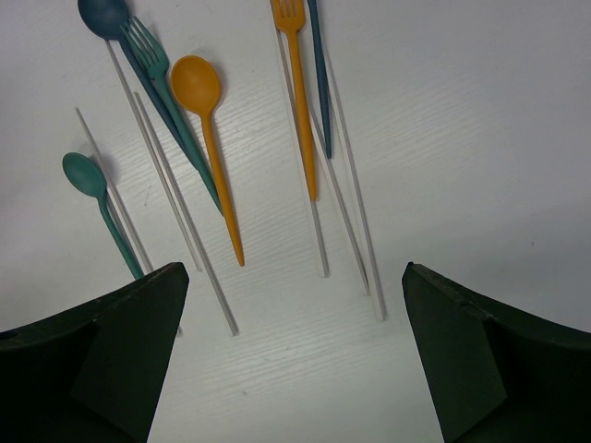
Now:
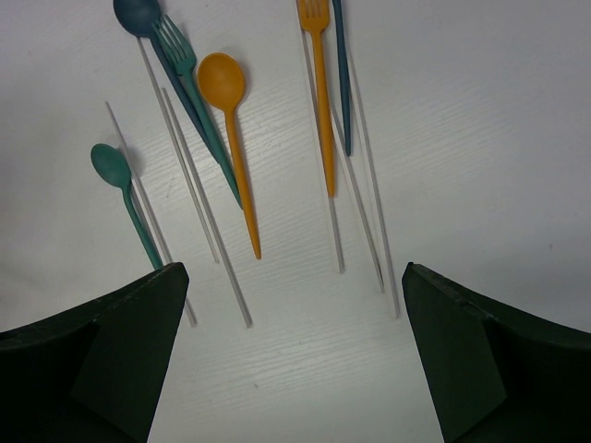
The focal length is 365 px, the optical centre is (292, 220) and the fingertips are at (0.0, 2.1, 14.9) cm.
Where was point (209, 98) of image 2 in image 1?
[183, 102]
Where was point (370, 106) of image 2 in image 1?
[350, 107]
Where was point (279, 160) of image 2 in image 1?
[259, 164]
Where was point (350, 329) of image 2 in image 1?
[337, 333]
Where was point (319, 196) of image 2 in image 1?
[301, 200]
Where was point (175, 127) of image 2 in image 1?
[150, 133]
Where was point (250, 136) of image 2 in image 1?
[228, 140]
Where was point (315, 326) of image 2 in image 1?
[302, 331]
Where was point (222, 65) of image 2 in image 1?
[195, 68]
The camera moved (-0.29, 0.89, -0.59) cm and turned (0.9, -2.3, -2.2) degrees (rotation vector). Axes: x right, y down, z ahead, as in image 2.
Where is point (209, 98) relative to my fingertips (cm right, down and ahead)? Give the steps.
In image 1: (183, 102)
Lens distortion: small
With the camera's turn undone = (183, 102) rotated by (-0.9, 2.3, 2.2) degrees = (204, 106)
Disparity in y = 106 − 98 = 8 px, too small to triangulate
Depth by eye ≈ 31.0 cm
Right of the camera = (x − centre x) × depth / focal length = (209 − 292) × 31.0 / 365 = -7.0 cm
Down from the camera = (y − centre y) × depth / focal length = (98 − 220) × 31.0 / 365 = -10.4 cm
From the fingertips = (right, down, depth) − fingertips = (-7.0, -10.4, 31.0) − (0.0, 2.1, 14.9) = (-7.0, -12.5, 16.1) cm
Between the fingers? no
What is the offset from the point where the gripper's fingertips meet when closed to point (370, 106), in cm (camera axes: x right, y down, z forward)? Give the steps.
In image 1: (350, 107)
Lens distortion: small
With the camera's turn undone = (350, 107) rotated by (-0.9, 2.3, 2.2) degrees = (369, 115)
Disparity in y = 115 − 106 = 9 px, too small to triangulate
Depth by eye ≈ 28.5 cm
Right of the camera = (x − centre x) × depth / focal length = (370 − 292) × 28.5 / 365 = 6.1 cm
Down from the camera = (y − centre y) × depth / focal length = (106 − 220) × 28.5 / 365 = -8.9 cm
From the fingertips = (right, down, depth) − fingertips = (6.1, -8.9, 28.5) − (0.0, 2.1, 14.9) = (6.1, -11.0, 13.6) cm
Between the fingers? no
